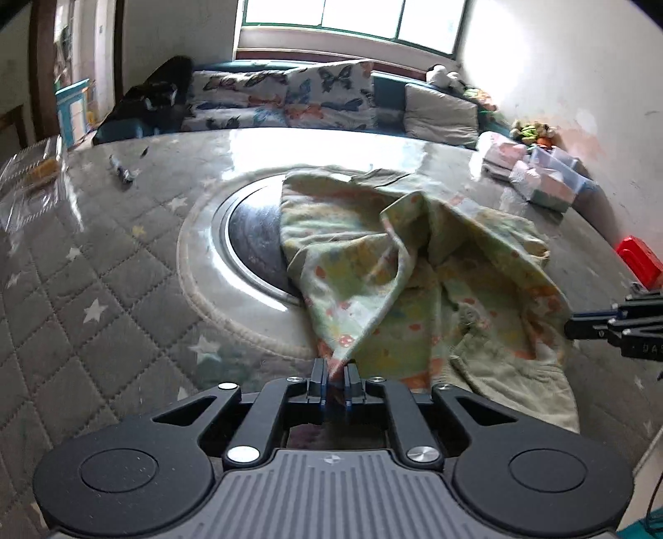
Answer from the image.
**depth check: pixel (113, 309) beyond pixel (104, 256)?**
Nope

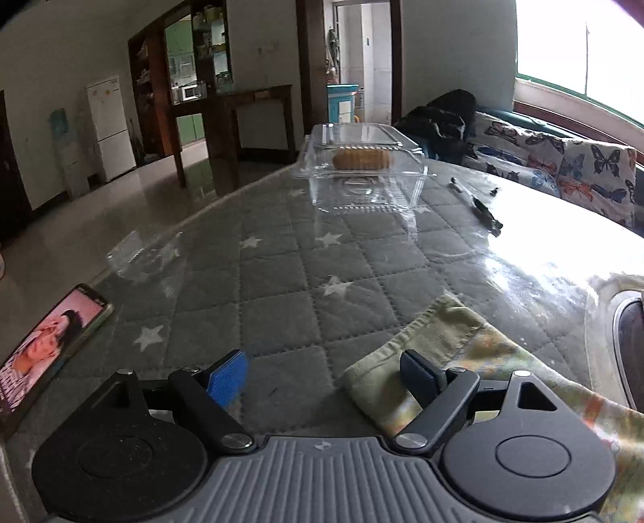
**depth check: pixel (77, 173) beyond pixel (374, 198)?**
Yep

